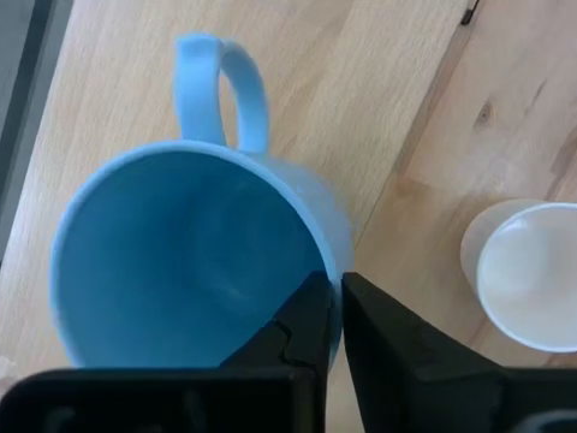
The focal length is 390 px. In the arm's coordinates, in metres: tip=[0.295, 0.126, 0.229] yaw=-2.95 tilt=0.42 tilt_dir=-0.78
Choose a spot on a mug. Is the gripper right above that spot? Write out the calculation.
Mug: at (554, 262)
Going straight down, the gripper lands at: (379, 240)
Gap right in the picture ≈ 0.133 m
Gap up in the picture ≈ -0.016 m
Picture right, in the arm's axes = (cos(yaw), sin(yaw)) = (cos(-2.95), sin(-2.95)) = (-0.982, -0.190)
Picture up, in the arm's axes = (-sin(yaw), cos(yaw)) = (0.190, -0.982)
Move = gap right * picture right + gap up * picture up = 0.133 * (-0.982, -0.190) + (-0.016) * (0.190, -0.982) = (-0.134, -0.010) m
New position = tip + move = (0.295, 0.126) + (-0.134, -0.010) = (0.161, 0.116) m
Length of the move = sqrt((-0.134)^2 + (-0.010)^2) = 0.134 m
Lined up (within 0.02 m)? 0.134 >= 0.02, so no
